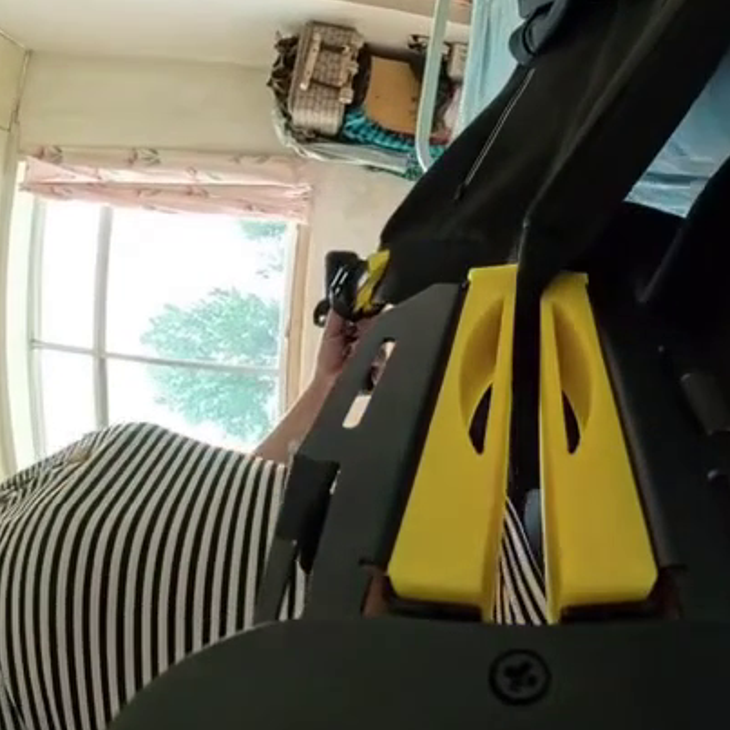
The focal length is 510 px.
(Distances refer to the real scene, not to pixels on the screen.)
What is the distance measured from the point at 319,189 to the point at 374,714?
3.539 m

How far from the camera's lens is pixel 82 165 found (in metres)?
3.269

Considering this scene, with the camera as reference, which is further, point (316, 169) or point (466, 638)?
point (316, 169)

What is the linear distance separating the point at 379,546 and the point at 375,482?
0.034 ft

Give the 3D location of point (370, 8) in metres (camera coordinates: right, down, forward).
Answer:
(-0.070, -1.735, 2.146)

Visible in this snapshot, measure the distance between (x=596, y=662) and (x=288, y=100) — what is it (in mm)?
2850

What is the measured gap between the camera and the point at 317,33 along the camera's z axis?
7.757ft

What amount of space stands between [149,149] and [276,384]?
192.0 cm

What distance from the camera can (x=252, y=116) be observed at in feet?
10.627

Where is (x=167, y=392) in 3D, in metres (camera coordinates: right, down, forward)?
(-1.559, 0.240, 3.976)

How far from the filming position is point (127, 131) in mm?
3252

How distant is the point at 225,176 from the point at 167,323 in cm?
121.6

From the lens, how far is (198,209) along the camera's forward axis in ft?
10.745

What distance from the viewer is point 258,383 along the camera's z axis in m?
3.952

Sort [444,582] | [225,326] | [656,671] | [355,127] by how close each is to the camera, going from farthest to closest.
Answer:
[225,326] → [355,127] → [444,582] → [656,671]

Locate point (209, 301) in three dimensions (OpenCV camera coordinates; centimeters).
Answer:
(-117.3, -43.7, 377.8)

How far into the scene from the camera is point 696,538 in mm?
58

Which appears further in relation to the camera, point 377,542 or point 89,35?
point 89,35

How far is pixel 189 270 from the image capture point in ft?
12.172

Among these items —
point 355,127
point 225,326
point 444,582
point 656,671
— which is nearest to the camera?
point 656,671

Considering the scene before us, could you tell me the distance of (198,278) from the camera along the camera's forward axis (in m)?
3.725

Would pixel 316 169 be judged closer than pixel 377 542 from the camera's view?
No

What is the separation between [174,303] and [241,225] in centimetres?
79.1
